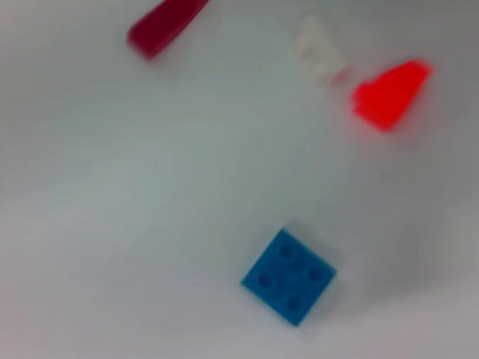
### Not the length, the width: how wide is the blue block at [289, 277]?
1) 3.1cm
2) 1.9cm
1

